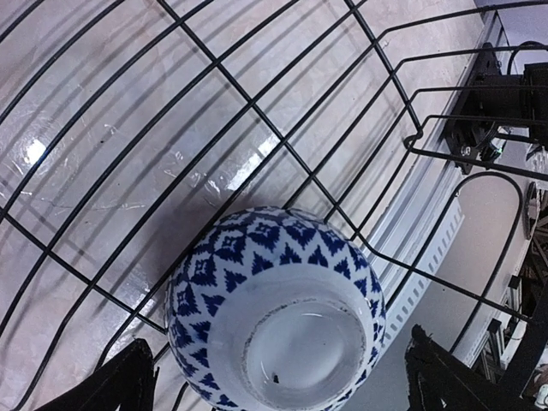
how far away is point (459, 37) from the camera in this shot Around 26.8 centimeters.
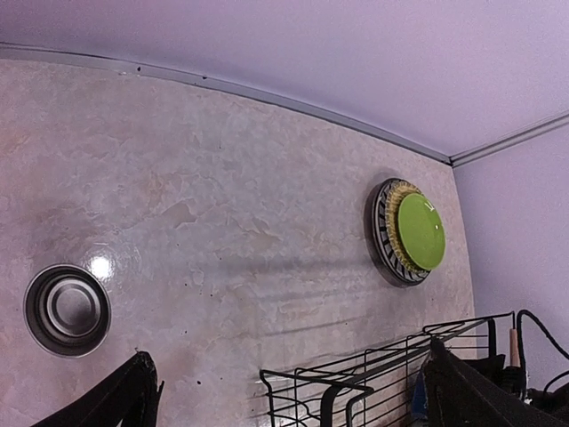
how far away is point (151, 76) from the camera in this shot Around 38.3 centimeters.
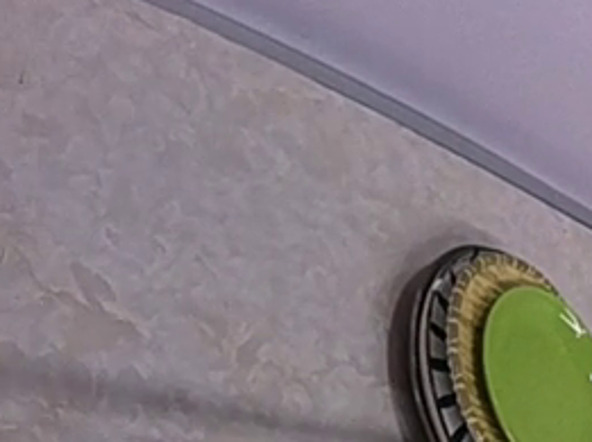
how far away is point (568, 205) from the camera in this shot Around 79.5 centimeters.
